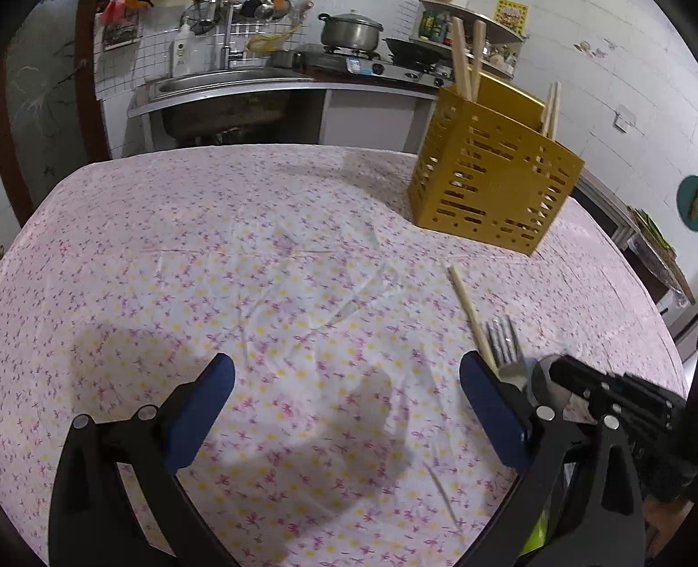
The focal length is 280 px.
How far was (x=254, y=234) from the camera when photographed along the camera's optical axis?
0.20m

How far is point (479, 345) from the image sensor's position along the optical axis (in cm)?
17.3

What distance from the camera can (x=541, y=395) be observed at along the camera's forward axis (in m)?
0.14

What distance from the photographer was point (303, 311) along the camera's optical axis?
167 millimetres

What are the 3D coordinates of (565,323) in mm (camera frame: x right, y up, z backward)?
(208, -40, -204)

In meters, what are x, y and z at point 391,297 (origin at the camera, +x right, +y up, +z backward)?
(0.029, -0.009, -0.188)

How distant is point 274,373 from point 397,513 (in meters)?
0.10

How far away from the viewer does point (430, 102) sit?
1.03 meters

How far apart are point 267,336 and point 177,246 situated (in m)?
0.11

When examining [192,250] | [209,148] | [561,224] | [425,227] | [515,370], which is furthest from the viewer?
[561,224]

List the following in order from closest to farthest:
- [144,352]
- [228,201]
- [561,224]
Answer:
1. [144,352]
2. [228,201]
3. [561,224]

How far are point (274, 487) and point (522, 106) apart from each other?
1.238 feet

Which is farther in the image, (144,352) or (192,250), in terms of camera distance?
(192,250)

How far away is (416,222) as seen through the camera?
25.2 cm

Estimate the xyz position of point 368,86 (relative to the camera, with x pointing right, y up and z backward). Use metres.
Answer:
(0.071, 0.684, -0.782)

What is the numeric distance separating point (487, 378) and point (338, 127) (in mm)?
1033

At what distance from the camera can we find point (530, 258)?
0.27 metres

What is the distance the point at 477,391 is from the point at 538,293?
192 mm

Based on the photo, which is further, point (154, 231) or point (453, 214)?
point (453, 214)

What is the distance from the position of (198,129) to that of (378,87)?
2.083ft

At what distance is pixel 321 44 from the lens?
0.96 m

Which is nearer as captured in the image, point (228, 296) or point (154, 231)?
point (228, 296)

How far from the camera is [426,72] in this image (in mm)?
1051
